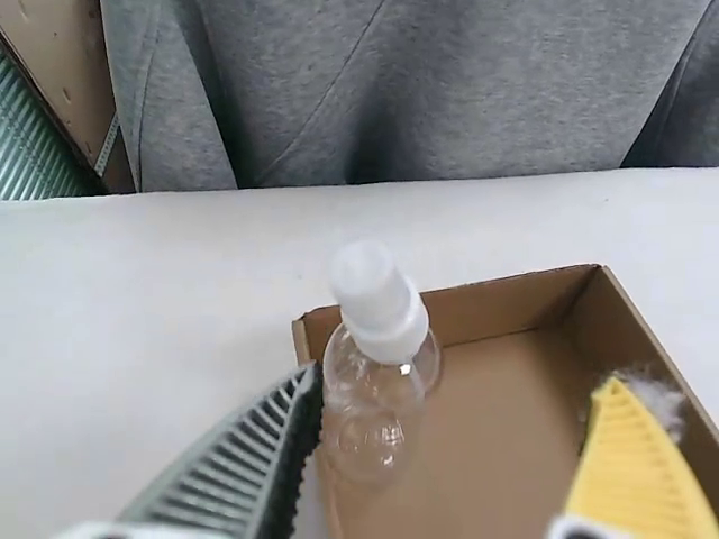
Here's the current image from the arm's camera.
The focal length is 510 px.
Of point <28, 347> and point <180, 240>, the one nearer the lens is point <28, 347>.
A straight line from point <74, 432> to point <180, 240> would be 0.124 m long.
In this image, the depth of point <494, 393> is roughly 0.254 m.
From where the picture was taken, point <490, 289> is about 0.234 m away.
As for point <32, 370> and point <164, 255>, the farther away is point <164, 255>.
